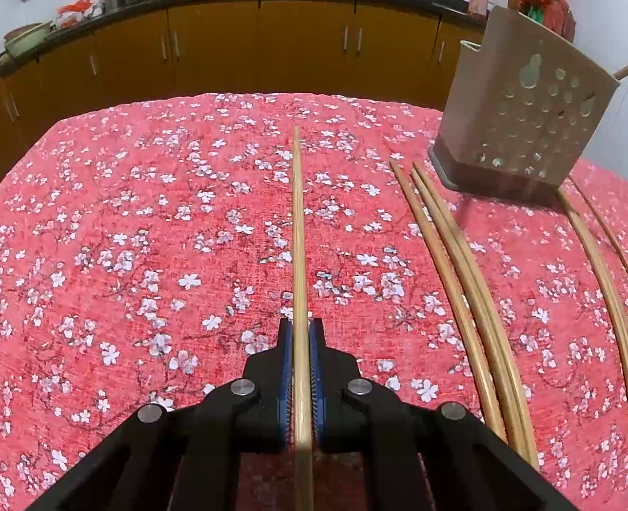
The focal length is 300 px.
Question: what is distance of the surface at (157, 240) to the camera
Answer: 15.7 centimeters, roughly.

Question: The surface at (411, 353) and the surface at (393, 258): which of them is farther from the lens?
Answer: It would be the surface at (393, 258).

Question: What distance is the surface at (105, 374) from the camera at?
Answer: The depth is 10.6 centimeters.

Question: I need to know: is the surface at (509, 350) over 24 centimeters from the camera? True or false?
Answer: False

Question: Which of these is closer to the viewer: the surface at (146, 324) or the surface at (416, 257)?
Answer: Pretty sure it's the surface at (146, 324).

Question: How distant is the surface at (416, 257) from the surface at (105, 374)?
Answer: Around 17.2 centimeters, point to point.

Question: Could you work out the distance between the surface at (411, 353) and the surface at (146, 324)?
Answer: The distance is about 12.5 centimeters.

